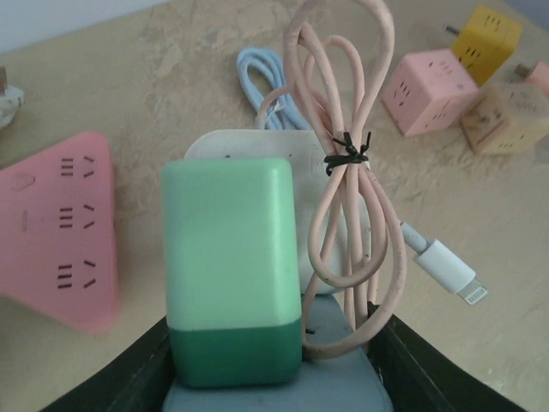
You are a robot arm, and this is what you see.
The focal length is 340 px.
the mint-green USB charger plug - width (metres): 0.03
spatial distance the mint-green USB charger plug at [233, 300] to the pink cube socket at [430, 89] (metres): 0.32
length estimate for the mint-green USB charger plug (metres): 0.05
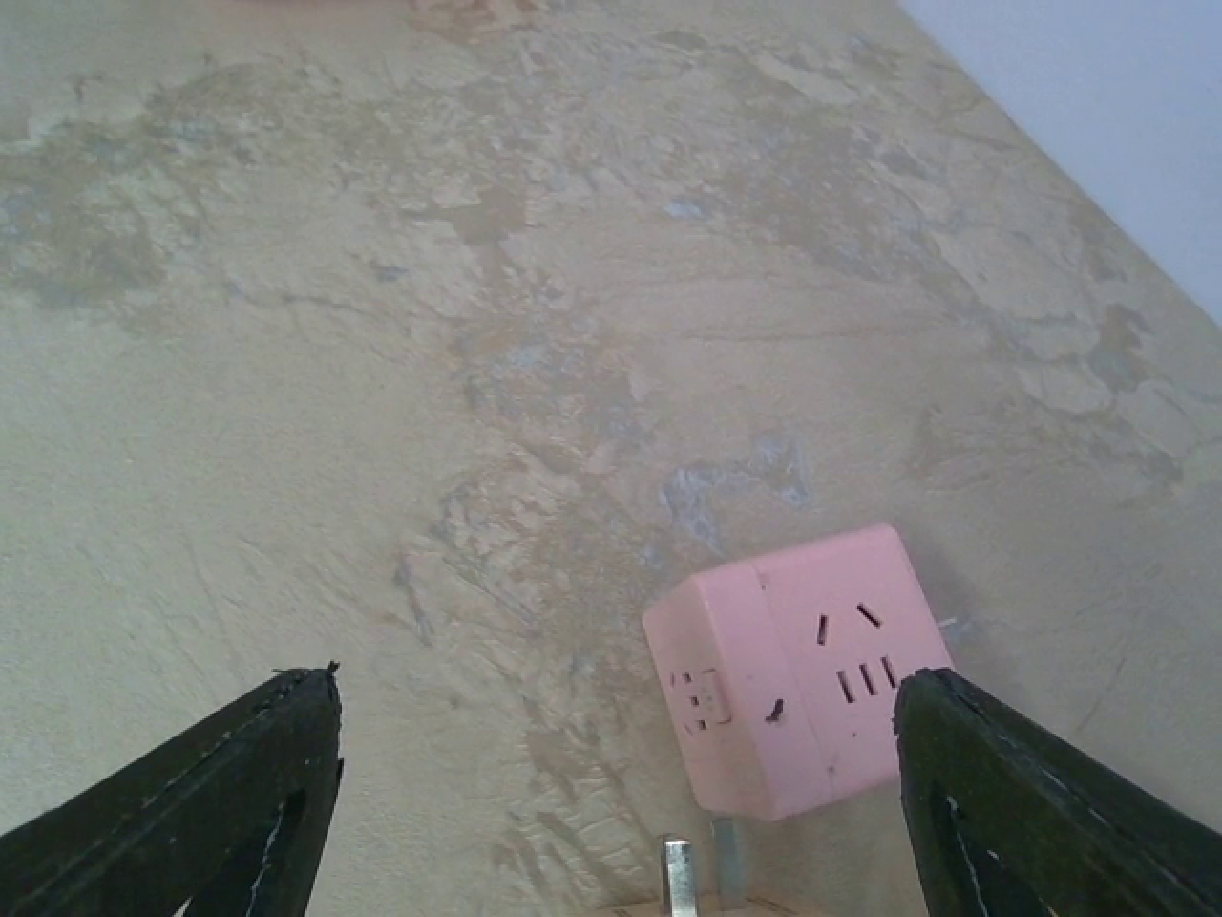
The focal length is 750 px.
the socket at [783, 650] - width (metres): 0.08
